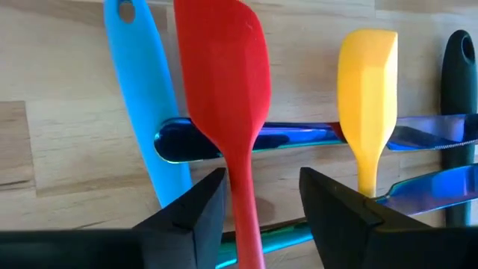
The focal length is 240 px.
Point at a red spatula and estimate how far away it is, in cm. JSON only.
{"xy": [222, 49], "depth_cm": 10.5}
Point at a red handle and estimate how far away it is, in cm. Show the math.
Position in the image: (248, 232)
Edge pixels: (233, 212), (256, 210)
Span in the image = √((256 − 233)² + (212 − 210)²) = 23 px
Actual span ≈ 1.1 cm
Depth = focal length × actual span ÷ span in the image = 240 × 1.1 ÷ 23 = 11.5 cm
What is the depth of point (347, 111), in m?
0.125
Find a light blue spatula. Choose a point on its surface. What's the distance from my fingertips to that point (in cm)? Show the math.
Where the fingertips would meet: at (266, 175), depth ≈ 10.9 cm
Light blue spatula: at (138, 55), depth ≈ 10.7 cm
Ahead = object depth − fingertip depth = 10.7 − 10.9 = -0.2 cm
Right of the fingertips ≈ -5.7 cm
Down from the fingertips ≈ -5.4 cm
Total distance = √(ahead² + right² + down²) = √((-0.2)² + (-5.7)² + (-5.4)²) = 7.9 cm
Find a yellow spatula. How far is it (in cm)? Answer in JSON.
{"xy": [367, 58], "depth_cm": 12.3}
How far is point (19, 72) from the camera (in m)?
0.105
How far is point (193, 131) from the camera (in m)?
0.108
